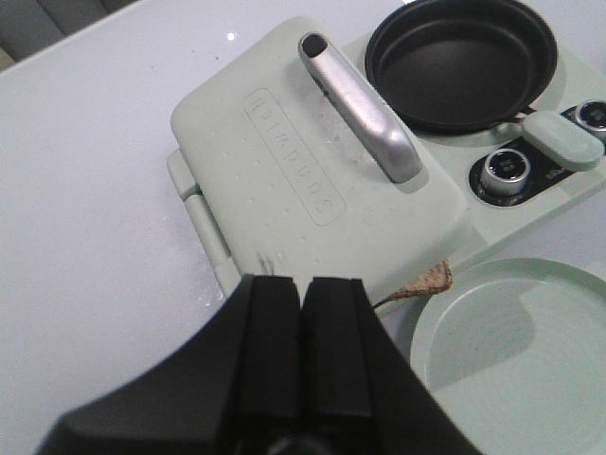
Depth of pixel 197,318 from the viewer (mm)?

433 mm.

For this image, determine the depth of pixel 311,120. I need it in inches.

14.5 in.

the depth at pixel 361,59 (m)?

0.468 m.

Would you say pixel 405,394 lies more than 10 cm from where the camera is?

No.

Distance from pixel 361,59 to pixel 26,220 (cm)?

41.2 cm.

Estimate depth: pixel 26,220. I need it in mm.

533 mm.

